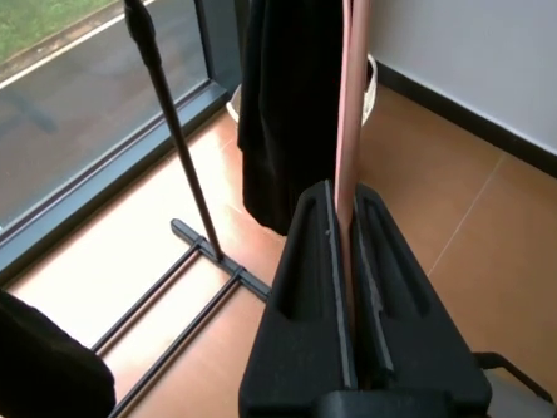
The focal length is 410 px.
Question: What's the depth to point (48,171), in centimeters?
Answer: 132.0 centimeters

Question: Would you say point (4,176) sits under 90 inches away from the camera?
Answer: Yes

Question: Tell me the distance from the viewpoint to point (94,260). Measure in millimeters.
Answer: 1308 millimeters

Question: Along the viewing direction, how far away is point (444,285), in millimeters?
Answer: 1210 millimeters

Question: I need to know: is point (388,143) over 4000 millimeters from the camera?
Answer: No

